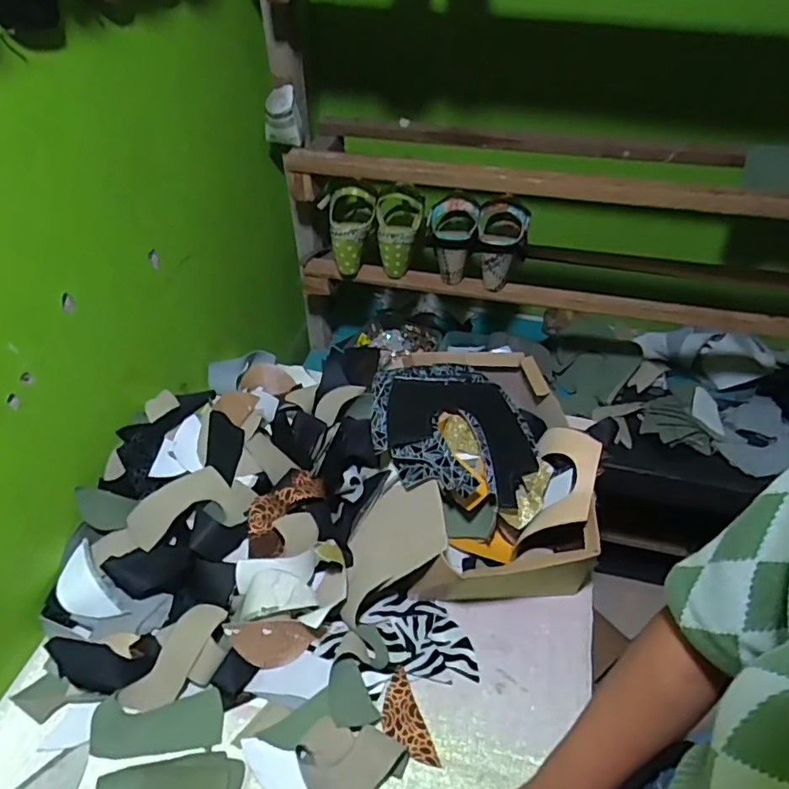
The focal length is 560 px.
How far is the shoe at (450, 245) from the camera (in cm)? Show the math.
Opposite edges: (468, 196), (443, 282)
True size across the view: about 15.0 cm
Size in the image = sqrt((468 - 443)^2 + (282 - 196)^2) = 90 px
Distance from the camera = focal length * true size / size in the image = 560 * 15.0 / 90 = 93.3 cm
